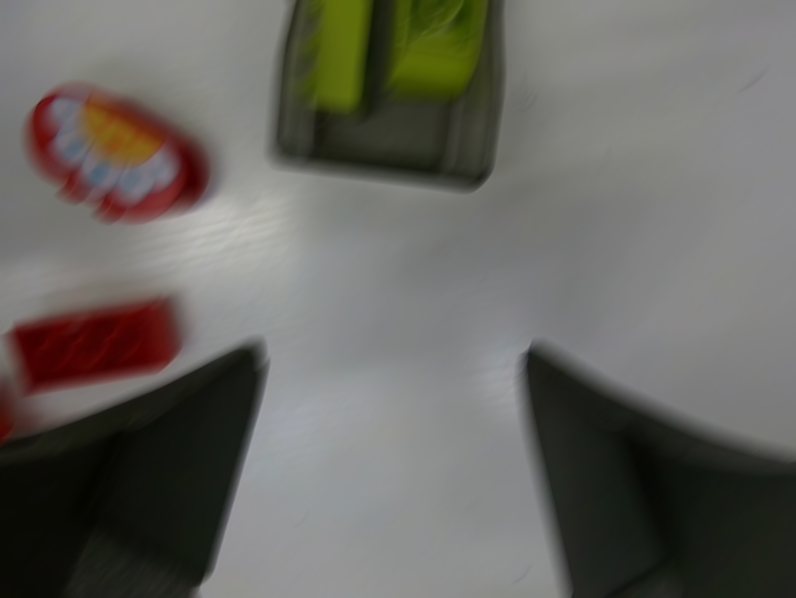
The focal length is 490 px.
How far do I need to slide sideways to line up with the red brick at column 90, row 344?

14.6 cm to the left.

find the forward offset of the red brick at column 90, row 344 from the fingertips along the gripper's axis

4.7 cm.

